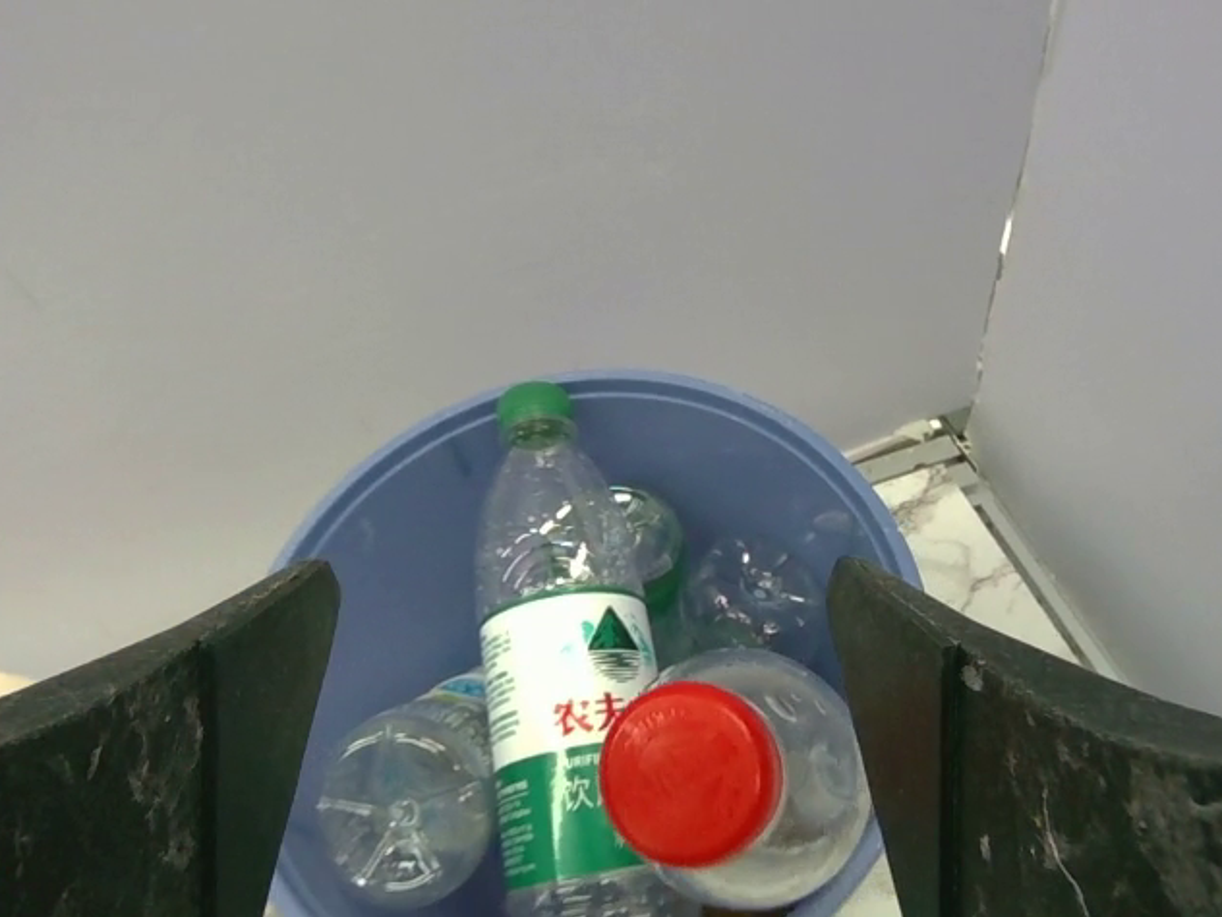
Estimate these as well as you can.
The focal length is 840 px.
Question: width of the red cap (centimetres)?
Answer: 3.1

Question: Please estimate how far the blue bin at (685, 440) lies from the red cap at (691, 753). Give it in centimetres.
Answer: 23.0

